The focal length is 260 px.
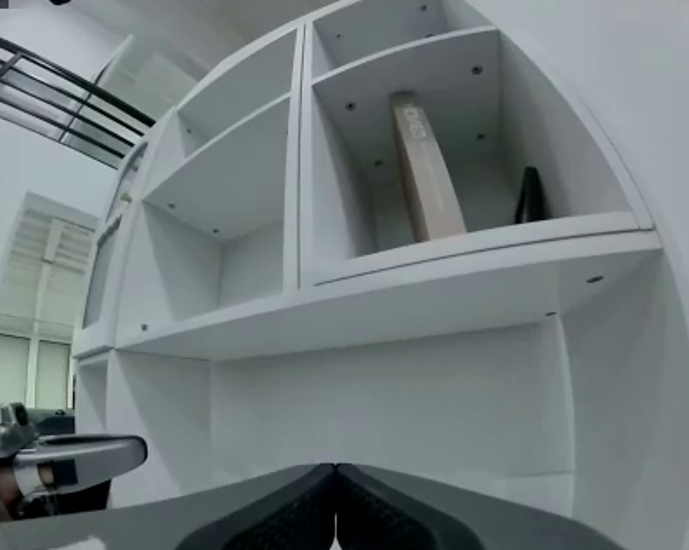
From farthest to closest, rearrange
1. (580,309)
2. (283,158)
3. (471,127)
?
(283,158) > (471,127) > (580,309)

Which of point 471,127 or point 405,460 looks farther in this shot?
point 471,127

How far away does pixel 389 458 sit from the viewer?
1.167ft

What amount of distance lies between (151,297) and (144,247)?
110 millimetres

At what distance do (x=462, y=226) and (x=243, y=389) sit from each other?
0.515 m

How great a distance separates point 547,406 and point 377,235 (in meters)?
0.400

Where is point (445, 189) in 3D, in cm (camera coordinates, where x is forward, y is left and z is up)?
(27.3, -10.6, 9.3)

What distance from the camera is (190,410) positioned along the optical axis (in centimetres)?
46.9

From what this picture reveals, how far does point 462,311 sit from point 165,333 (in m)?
0.369

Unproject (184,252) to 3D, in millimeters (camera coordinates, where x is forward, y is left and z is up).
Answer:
(574, 377, 65)

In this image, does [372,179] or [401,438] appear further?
[372,179]

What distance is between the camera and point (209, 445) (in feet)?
1.563

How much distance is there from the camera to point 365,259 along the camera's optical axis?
213 mm

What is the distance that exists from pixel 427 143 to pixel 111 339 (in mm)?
586

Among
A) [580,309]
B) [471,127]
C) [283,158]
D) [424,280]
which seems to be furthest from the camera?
[283,158]

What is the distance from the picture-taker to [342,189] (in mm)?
356

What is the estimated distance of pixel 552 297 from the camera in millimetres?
233

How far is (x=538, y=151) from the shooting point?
286 mm

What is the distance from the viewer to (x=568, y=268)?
16.6cm

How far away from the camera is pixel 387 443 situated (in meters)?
0.367

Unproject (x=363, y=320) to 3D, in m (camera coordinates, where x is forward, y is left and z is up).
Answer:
(0.286, -0.021, -0.049)

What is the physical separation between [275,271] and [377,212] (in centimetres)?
25.5

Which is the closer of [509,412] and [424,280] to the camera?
[424,280]
